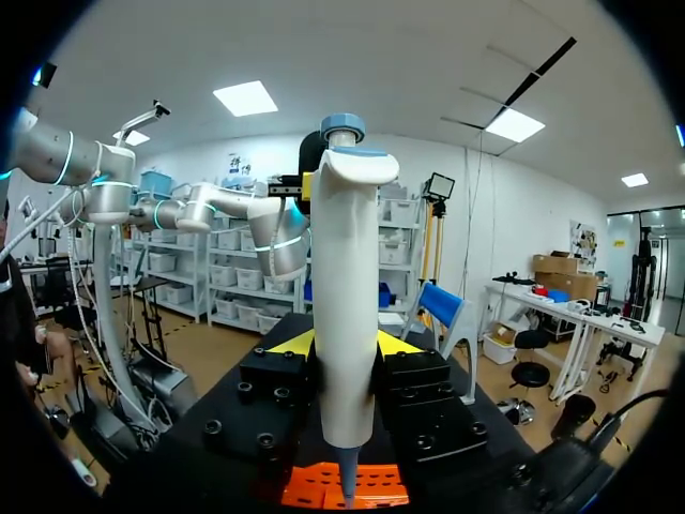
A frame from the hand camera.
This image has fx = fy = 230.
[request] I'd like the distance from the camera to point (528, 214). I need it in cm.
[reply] 262.2 centimeters.
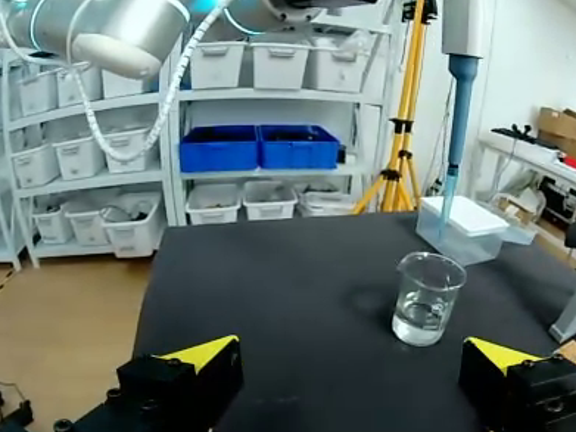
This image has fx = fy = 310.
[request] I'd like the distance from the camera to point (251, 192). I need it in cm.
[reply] 197.7 centimeters.
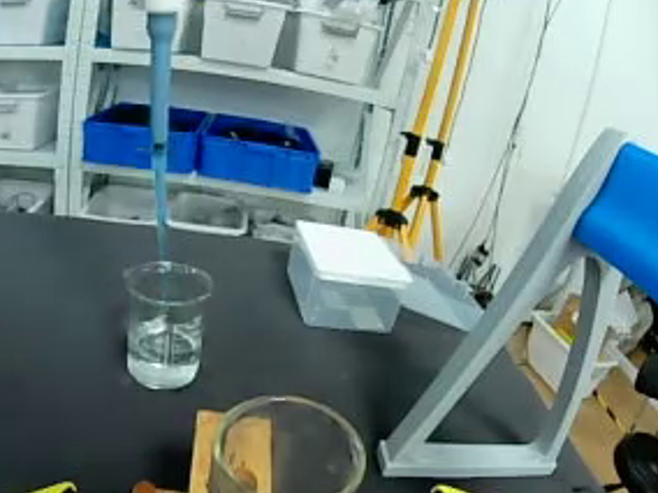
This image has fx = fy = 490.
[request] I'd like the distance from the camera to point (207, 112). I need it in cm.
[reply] 210.8 centimeters.
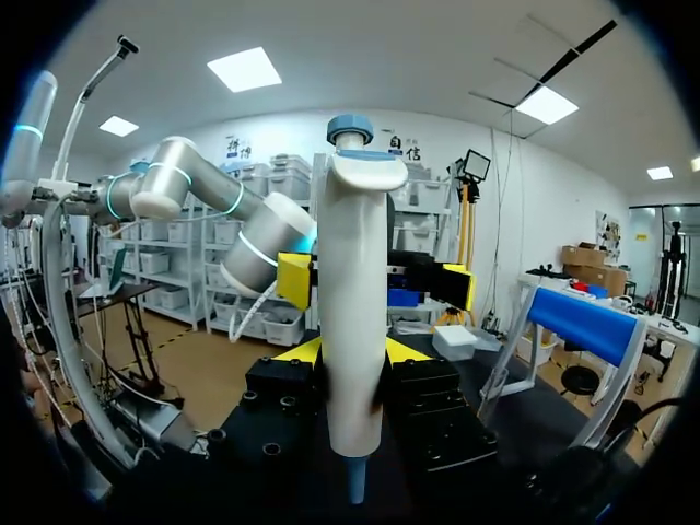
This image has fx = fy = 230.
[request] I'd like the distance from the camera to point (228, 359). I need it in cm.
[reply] 164.8 centimeters.
